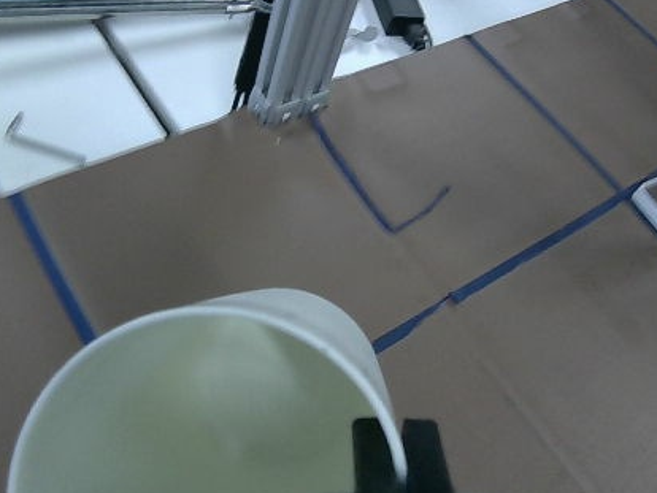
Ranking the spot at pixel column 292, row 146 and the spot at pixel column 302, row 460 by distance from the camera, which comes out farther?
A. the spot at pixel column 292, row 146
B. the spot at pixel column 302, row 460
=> A
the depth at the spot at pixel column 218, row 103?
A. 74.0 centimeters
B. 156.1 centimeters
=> A
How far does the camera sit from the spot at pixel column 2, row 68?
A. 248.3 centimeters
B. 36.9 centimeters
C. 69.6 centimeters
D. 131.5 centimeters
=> C
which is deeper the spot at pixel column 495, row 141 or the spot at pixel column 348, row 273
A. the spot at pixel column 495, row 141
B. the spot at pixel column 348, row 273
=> A
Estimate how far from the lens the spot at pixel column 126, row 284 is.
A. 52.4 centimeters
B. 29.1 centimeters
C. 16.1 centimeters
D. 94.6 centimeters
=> A
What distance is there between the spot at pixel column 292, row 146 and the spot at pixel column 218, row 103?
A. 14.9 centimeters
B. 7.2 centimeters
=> A
